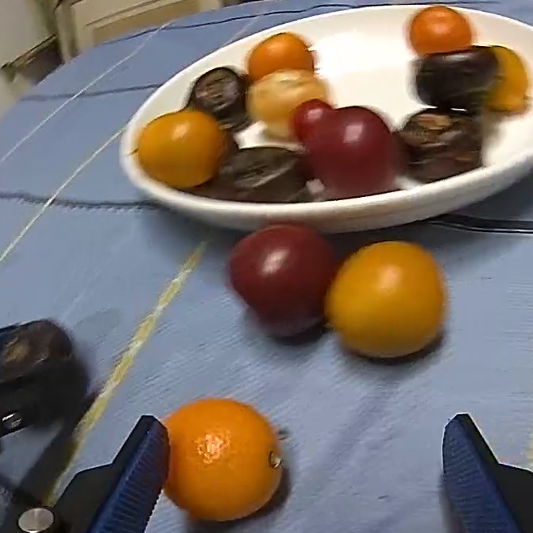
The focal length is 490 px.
In a mirror-image copy of this photo, is the red fruit at (x=281, y=277) to the left or right of the orange fruit at (x=386, y=297)?
Answer: Right.
Scrolling through this picture from its lower end, which of the red fruit at (x=281, y=277) or the small orange at (x=223, y=469) do you come across first?
Answer: The small orange.
In a mirror-image copy of this picture, where would the red fruit at (x=281, y=277) be relative to the orange fruit at (x=386, y=297): left or right?
Answer: Right.
